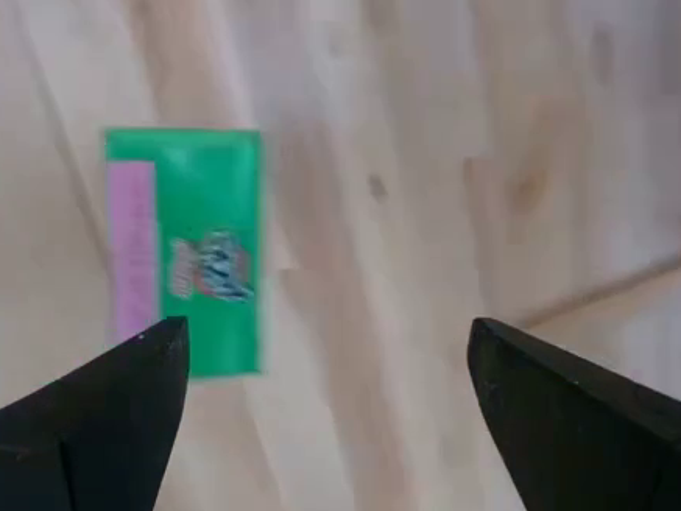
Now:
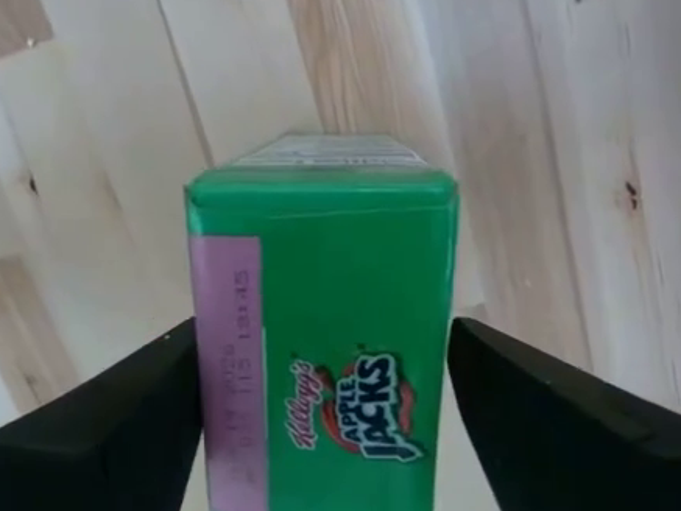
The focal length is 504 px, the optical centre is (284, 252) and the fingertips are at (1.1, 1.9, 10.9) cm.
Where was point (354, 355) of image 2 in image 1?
[209, 232]
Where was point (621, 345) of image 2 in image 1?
[381, 296]
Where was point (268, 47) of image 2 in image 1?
[118, 62]
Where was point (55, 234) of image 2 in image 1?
out of view
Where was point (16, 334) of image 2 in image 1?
out of view
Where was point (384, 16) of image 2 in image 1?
[206, 52]
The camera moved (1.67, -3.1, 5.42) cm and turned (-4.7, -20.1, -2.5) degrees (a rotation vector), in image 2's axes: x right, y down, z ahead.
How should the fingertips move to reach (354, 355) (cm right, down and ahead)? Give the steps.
Match in image 1: (209, 232)
Lens distortion: small
Corrected for the turn = (209, 232) rotated by (4.7, 20.1, 2.5) degrees = (390, 190)
Disparity in y = 190 - 355 = -165 px
Pixels from centre = 190 - 252 = -62 px
Depth = (focal length × move down - pixels from centre × move ahead) / disparity = (504 × (-3.1) - (-62) × 5.42) / (-165) = (-1562.4 - (-336.04)) / (-165) = -1226.36 / (-165) = 7.4 cm
Right of the camera = (x - centre x) × depth / focal length = (354 - 284) × 7.4 / 504 = 1.0 cm
Down from the camera = (y - centre y) × depth / focal length = (355 - 252) × 7.4 / 504 = 1.5 cm
Offset = (right, down, depth) - fingertips = (1.0, 1.5, 7.4) - (1.1, 1.9, 10.9) = (-0.1, -0.4, -3.5) cm
Between the fingers? maybe
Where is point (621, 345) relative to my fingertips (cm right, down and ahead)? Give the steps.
Match in image 1: (381, 296)
Lens distortion: small
Corrected for the turn = (381, 296) rotated by (4.7, 20.1, 2.5) degrees = (584, 266)
Disparity in y = 266 - 345 = -79 px
Pixels from centre = 266 - 252 = 14 px
Depth = (focal length × move down - pixels from centre × move ahead) / disparity = (504 × (-3.1) - 14 × 5.42) / (-79) = (-1562.4 - 75.88) / (-79) = -1638.28 / (-79) = 20.7 cm
Right of the camera ≈ 14.0 cm
Down from the camera ≈ 3.9 cm
Offset = (right, down, depth) - fingertips = (14.0, 3.9, 20.7) - (1.1, 1.9, 10.9) = (12.9, 2.0, 9.8) cm
Between the fingers? no
